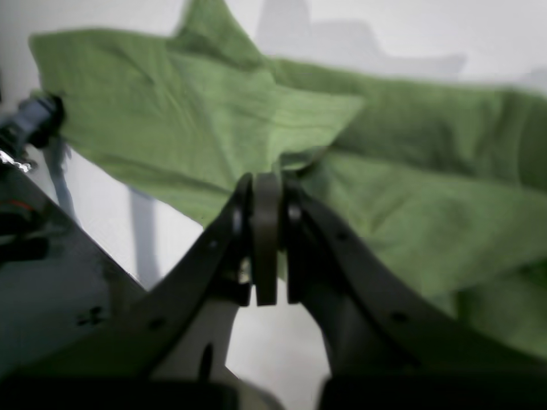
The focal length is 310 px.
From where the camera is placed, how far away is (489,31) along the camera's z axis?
0.443ft

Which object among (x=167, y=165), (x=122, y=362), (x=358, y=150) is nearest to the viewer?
(x=122, y=362)

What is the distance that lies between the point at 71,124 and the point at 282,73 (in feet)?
1.011

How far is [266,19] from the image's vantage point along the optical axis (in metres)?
0.210

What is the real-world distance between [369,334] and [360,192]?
12.7 centimetres

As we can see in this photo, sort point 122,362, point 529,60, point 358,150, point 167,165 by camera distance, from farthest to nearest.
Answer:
1. point 167,165
2. point 358,150
3. point 529,60
4. point 122,362

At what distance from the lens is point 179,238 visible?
0.314 m

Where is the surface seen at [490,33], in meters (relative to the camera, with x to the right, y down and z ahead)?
(0.095, -0.075, 0.135)

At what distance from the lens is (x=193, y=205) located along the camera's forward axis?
294 mm

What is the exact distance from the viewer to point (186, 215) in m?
0.301

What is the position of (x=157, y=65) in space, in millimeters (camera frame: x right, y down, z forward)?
(-105, -126, 283)

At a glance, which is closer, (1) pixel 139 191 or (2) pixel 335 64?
(2) pixel 335 64

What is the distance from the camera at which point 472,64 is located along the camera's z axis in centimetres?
14.2

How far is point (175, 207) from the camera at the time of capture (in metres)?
0.309

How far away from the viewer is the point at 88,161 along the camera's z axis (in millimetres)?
385

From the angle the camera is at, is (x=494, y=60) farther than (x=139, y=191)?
No

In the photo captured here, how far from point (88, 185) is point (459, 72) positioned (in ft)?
1.366

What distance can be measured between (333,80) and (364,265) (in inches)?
5.81

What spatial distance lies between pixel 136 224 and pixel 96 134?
0.114 meters

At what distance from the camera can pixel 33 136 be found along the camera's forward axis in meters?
0.381

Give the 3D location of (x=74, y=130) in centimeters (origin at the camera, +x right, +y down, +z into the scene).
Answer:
(-24.3, -9.1, 38.3)

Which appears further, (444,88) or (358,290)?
(444,88)

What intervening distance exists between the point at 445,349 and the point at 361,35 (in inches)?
6.70
